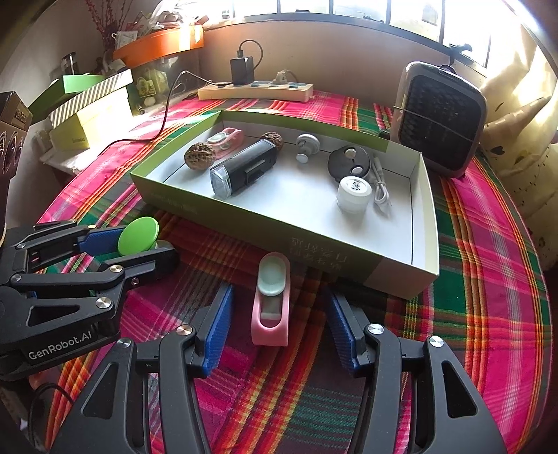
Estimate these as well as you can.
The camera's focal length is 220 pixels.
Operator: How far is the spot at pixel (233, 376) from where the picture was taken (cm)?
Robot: 9.7 centimetres
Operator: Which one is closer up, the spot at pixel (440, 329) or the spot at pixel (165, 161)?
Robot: The spot at pixel (440, 329)
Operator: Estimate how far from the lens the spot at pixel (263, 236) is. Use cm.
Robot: 13.2 centimetres
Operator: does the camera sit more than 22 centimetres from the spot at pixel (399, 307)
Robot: No
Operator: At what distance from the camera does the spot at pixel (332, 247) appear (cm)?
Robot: 11.2 centimetres
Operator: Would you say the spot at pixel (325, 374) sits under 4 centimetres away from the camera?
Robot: No
